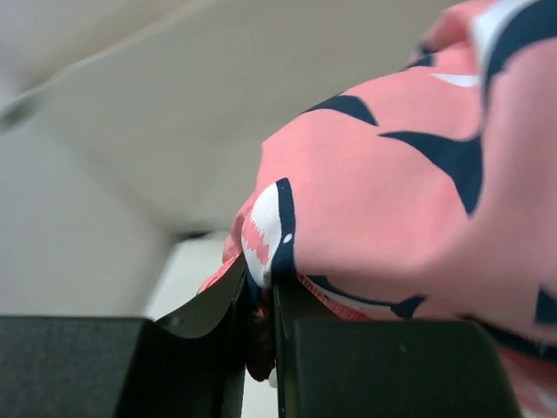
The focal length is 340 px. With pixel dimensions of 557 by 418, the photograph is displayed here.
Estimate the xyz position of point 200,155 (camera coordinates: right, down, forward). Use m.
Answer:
(-0.166, -0.124, 0.724)

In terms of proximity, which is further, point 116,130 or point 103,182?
point 103,182

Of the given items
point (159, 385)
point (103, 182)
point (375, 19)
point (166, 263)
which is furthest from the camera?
point (166, 263)

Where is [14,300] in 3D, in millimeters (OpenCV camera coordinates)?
(-587, 191, 752)

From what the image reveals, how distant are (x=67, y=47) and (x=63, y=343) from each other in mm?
754

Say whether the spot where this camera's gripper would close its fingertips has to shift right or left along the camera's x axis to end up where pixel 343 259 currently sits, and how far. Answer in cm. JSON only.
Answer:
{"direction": "right", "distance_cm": 2.5}

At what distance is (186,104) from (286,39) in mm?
250

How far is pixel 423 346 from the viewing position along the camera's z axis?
0.033 meters

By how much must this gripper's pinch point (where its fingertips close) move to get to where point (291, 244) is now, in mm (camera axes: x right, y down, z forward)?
(10, -7, -45)

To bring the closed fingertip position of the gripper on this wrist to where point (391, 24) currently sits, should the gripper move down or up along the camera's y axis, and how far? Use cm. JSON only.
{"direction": "up", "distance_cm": 21.8}

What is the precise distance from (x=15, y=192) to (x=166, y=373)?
0.913 m

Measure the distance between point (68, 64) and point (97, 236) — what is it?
0.438 meters

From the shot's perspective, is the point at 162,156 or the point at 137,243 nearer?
the point at 162,156

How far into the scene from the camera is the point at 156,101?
622 millimetres

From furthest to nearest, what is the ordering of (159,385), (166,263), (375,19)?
(166,263)
(375,19)
(159,385)

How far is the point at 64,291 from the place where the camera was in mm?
836

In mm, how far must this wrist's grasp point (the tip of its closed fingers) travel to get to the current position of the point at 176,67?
477

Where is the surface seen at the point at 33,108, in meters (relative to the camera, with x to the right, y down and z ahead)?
(-0.556, -0.239, 0.767)

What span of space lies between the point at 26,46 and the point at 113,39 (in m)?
0.225

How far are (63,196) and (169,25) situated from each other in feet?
1.870

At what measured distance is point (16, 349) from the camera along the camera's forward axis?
32 mm

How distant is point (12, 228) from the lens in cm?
74.7

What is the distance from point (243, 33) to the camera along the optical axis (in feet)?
1.417

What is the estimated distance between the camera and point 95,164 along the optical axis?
0.898 meters

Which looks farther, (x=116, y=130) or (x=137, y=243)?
(x=137, y=243)

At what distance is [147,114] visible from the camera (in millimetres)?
666

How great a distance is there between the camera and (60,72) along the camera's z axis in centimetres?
66.0
